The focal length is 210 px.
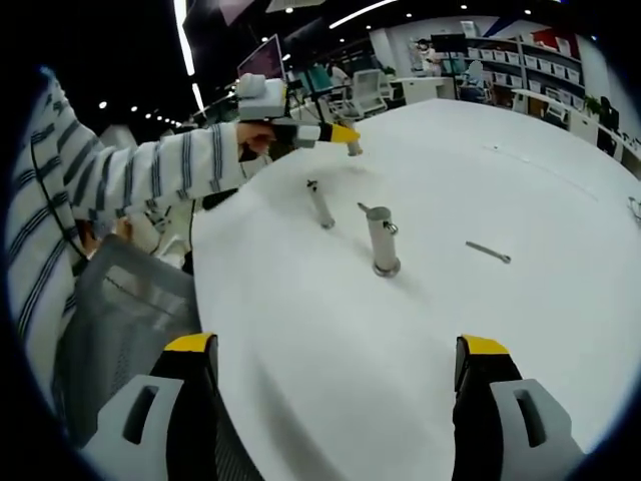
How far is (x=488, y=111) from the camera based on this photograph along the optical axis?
1.705ft

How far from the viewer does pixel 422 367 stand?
0.411 ft

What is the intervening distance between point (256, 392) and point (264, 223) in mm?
248

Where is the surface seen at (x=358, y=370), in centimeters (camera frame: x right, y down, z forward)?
(2.1, 9.3, 13.9)

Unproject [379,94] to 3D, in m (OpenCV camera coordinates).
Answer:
(0.584, -1.817, 2.042)

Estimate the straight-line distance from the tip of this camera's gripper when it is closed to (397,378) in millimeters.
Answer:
55

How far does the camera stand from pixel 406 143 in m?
0.406

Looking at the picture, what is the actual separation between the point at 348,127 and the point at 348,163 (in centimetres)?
11.3

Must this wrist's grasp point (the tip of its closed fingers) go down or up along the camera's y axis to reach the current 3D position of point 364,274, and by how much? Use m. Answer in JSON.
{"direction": "up", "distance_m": 0.034}

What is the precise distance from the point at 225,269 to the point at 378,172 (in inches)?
11.23

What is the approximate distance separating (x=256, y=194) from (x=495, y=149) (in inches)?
20.34

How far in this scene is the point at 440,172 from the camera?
29.1 centimetres

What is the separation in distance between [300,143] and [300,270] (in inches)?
7.11

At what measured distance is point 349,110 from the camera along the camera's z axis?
83.22 inches

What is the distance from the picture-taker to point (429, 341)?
138mm

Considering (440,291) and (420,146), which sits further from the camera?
(420,146)

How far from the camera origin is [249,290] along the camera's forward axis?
233 mm

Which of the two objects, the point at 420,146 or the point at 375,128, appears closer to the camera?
the point at 420,146

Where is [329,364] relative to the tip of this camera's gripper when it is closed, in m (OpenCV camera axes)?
(-0.005, 0.031, 0.024)

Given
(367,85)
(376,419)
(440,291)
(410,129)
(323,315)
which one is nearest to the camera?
(376,419)

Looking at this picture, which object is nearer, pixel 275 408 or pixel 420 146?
pixel 275 408

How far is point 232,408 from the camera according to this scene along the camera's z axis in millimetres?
132

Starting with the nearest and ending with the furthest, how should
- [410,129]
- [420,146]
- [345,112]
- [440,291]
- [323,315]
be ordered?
[440,291]
[323,315]
[420,146]
[410,129]
[345,112]

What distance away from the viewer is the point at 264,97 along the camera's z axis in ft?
0.757

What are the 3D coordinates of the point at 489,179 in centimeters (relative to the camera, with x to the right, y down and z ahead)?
(24.0, -10.0, 24.5)

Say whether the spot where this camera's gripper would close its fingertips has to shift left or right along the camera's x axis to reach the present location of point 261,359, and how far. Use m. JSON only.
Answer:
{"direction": "left", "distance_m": 0.066}

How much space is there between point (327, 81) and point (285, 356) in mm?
2001
